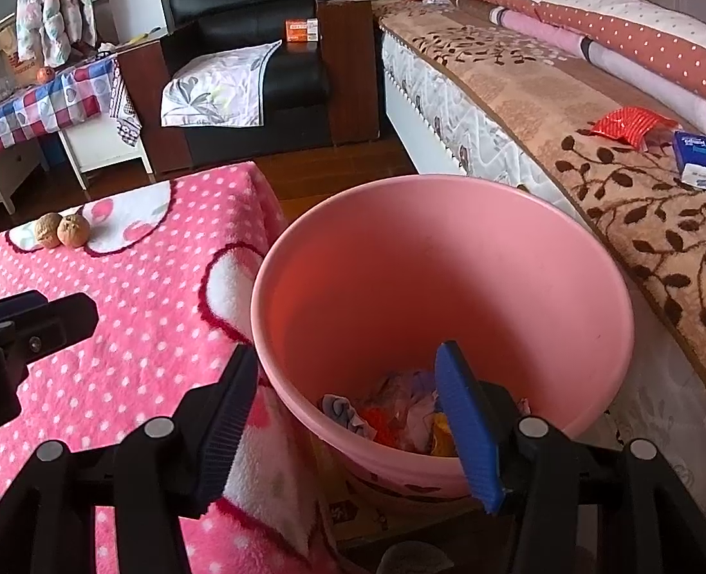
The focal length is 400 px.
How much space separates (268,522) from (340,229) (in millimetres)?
199

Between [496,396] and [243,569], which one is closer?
[496,396]

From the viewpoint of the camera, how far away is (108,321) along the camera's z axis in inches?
10.07

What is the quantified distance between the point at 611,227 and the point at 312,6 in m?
1.572

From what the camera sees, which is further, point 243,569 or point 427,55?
point 427,55

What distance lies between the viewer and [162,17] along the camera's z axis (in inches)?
55.39

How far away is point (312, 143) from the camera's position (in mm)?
1359

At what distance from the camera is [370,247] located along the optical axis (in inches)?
11.99

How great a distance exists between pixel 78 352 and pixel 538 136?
0.509 m

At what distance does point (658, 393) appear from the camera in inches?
10.53

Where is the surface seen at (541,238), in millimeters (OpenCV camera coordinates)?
(138, -33, 266)

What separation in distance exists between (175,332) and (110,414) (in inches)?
2.83

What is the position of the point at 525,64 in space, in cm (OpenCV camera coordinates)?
(30.4, -37.8, 56.1)

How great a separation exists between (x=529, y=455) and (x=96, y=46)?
6.564ft

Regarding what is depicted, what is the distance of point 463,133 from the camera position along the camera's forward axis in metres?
0.657

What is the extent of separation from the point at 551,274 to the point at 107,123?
1.585 meters

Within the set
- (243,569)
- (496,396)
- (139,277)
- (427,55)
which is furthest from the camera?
(427,55)

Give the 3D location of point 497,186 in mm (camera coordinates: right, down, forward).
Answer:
(107, -72, 272)

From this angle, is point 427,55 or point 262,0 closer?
point 427,55

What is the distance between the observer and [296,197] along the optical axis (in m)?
1.200

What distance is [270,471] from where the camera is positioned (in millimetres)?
181

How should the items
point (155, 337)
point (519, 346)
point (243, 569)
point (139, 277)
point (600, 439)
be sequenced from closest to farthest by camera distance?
point (243, 569) → point (155, 337) → point (139, 277) → point (519, 346) → point (600, 439)

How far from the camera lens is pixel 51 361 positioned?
0.230 meters
